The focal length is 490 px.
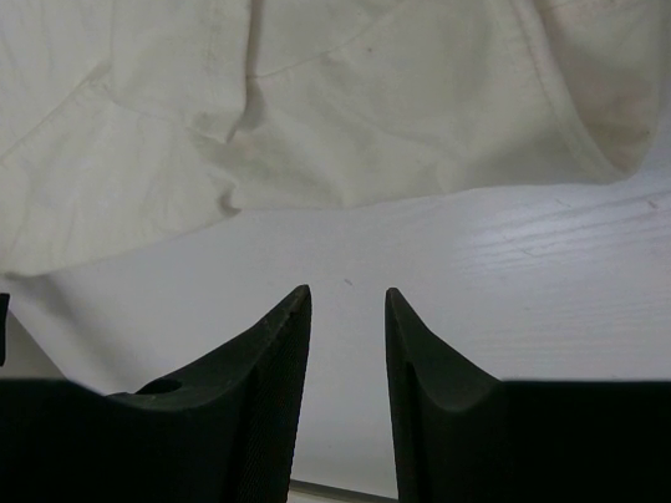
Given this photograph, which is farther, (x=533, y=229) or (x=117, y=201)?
(x=117, y=201)

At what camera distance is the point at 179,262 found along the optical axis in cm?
37.0

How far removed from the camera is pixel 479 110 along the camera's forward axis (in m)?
0.18

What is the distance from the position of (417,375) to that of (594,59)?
0.409 ft

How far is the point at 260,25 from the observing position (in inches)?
8.30

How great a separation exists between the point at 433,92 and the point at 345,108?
0.04 meters

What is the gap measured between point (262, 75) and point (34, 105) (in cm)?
24.2

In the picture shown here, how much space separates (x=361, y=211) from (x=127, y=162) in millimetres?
188

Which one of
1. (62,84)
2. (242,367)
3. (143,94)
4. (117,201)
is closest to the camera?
(242,367)

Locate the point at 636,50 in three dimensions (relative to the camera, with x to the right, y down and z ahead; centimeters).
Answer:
(9.2, -6.1, 14.0)

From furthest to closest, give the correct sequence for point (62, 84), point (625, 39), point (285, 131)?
point (62, 84), point (285, 131), point (625, 39)

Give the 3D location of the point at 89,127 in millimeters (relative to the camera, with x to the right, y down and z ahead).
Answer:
(-170, -86, 343)

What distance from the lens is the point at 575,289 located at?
0.20 meters

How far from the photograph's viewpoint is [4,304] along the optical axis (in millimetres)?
564

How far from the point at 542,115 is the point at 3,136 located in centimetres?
44.9

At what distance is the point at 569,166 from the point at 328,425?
0.28 meters

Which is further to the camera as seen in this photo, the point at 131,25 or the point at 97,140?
the point at 97,140

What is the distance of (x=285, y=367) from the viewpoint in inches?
4.04

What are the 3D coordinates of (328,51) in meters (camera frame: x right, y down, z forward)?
(-0.003, -0.082, 0.198)

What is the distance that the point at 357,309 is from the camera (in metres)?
0.28

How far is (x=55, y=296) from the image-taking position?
23.14 inches

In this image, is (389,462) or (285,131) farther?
(389,462)

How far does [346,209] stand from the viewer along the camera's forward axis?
9.58 inches
